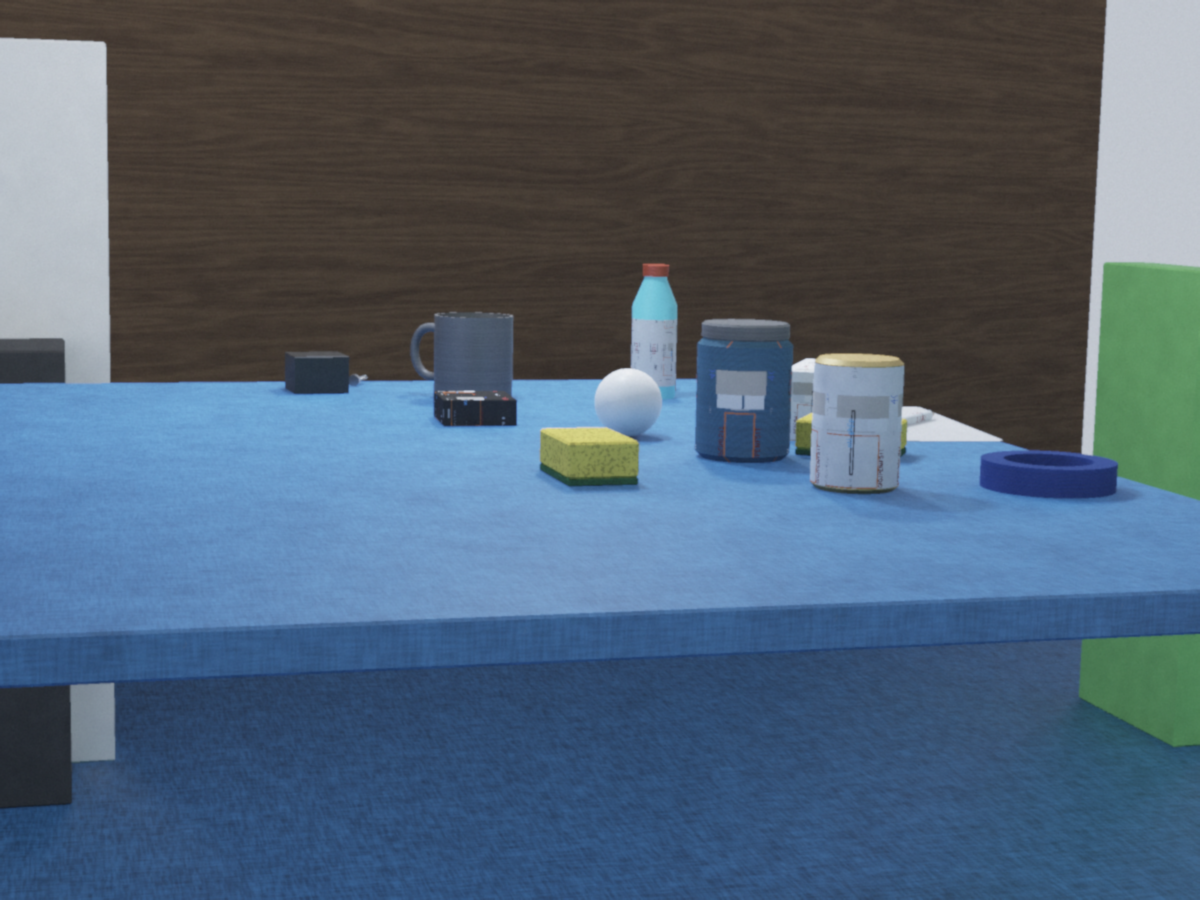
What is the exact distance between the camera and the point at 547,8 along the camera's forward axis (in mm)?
5577

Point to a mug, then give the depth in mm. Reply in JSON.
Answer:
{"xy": [468, 352], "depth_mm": 2187}

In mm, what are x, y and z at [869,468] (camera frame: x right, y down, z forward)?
(221, 15, 1611)

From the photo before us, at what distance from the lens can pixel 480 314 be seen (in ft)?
7.44

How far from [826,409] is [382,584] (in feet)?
1.71

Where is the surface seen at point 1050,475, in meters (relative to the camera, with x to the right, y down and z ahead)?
(0.371, 0.021, 1.616)

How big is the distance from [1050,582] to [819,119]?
516.5cm

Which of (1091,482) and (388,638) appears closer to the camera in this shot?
(388,638)

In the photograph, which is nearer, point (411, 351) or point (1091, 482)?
point (1091, 482)

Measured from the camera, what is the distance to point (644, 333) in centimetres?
226.7

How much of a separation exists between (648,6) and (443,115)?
0.80 metres

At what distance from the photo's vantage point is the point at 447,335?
2.19 meters

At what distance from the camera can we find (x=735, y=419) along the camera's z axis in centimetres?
177.1

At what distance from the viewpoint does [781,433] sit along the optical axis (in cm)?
178.7

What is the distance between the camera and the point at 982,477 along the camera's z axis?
166.8 centimetres

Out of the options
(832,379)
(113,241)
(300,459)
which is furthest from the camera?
(113,241)

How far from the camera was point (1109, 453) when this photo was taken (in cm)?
415.1

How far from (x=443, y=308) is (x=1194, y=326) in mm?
2301
